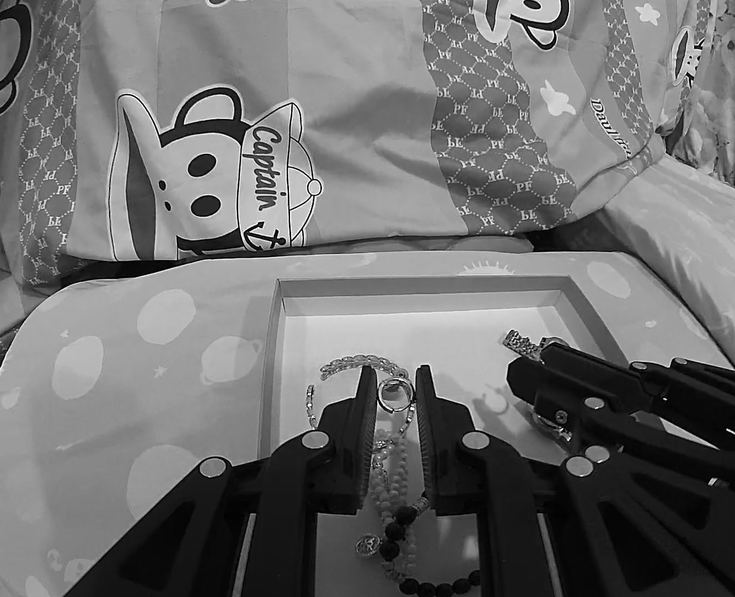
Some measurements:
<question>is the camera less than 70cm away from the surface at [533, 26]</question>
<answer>Yes</answer>
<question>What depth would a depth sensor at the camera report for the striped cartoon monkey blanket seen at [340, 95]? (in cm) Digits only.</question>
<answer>28.1</answer>
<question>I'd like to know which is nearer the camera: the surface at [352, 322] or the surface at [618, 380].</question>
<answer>surface at [618, 380]</answer>
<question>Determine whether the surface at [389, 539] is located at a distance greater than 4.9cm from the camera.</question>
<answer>Yes</answer>
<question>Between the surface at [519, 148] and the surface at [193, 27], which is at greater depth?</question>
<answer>surface at [519, 148]</answer>
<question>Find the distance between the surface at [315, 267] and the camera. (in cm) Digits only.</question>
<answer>25.4</answer>
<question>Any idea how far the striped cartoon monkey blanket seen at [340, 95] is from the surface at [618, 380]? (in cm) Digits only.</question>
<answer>31.4</answer>
